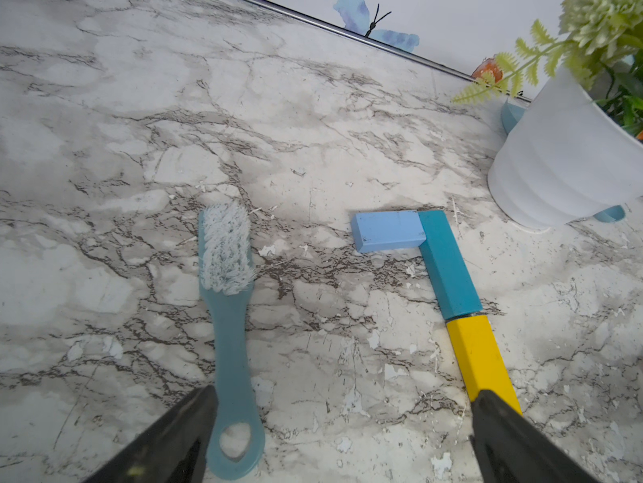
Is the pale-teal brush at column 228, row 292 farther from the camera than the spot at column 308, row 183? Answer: No
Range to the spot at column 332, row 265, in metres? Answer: 0.219m
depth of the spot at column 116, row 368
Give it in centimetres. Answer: 16.5cm
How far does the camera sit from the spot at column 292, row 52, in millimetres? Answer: 327mm
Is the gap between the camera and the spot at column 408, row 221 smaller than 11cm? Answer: No
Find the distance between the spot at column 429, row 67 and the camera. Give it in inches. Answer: 14.9in
